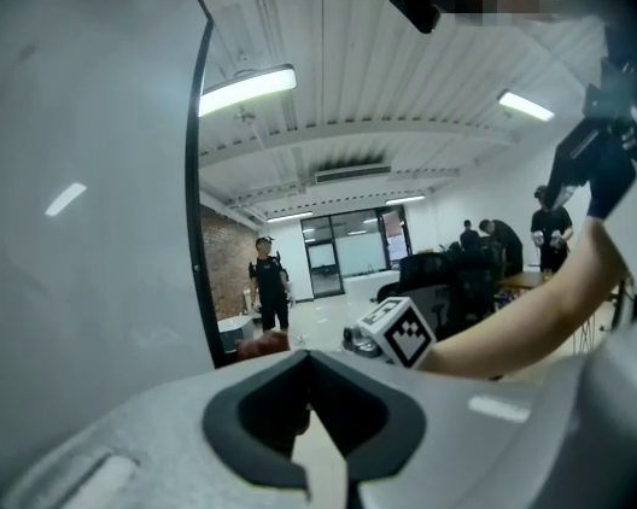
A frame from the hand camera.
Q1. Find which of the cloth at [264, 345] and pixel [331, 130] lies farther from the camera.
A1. pixel [331, 130]

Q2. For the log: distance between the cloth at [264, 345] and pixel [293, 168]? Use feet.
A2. 11.2 feet

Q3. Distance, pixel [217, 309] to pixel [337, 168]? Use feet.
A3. 10.9 feet

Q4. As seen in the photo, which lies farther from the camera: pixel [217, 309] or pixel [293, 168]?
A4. pixel [293, 168]

